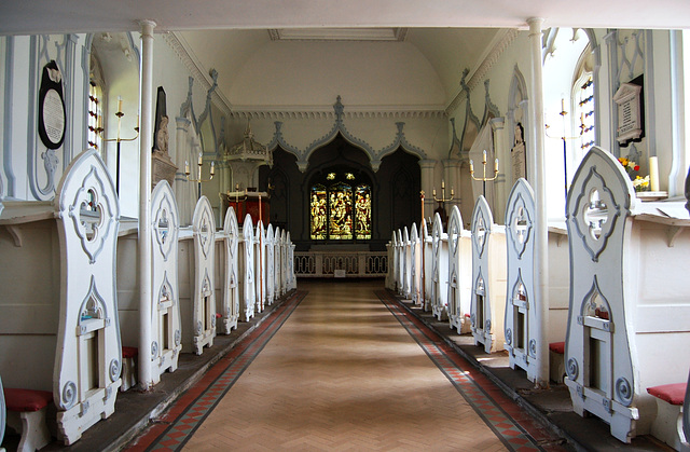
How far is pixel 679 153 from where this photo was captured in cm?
611

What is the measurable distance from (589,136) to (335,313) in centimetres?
577

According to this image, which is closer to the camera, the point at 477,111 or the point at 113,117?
the point at 113,117

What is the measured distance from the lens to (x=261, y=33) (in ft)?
50.4

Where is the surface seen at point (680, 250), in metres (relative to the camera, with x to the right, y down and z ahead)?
(1.63, 0.12, 2.53)

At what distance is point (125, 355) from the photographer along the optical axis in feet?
11.0

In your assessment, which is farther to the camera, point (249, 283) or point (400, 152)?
point (400, 152)

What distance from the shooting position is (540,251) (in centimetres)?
343

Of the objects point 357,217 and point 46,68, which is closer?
point 46,68

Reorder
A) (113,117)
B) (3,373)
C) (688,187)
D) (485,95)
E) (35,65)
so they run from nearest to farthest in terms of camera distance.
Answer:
(688,187), (3,373), (35,65), (113,117), (485,95)

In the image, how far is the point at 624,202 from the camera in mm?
2418

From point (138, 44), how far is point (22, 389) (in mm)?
8241

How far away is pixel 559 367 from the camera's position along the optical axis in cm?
346

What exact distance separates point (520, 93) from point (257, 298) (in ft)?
22.6

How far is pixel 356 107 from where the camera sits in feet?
54.9

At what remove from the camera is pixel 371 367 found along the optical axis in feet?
14.8

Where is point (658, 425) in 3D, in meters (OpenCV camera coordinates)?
(1.42, 0.91, 2.37)

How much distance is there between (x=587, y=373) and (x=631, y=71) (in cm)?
574

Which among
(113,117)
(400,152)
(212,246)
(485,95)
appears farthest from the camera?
(400,152)

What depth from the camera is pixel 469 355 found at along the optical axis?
180 inches

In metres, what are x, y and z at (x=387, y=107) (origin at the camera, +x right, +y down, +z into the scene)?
(1.37, -3.80, 16.77)

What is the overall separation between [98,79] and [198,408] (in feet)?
26.8

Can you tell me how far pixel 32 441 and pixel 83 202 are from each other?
1.16 meters
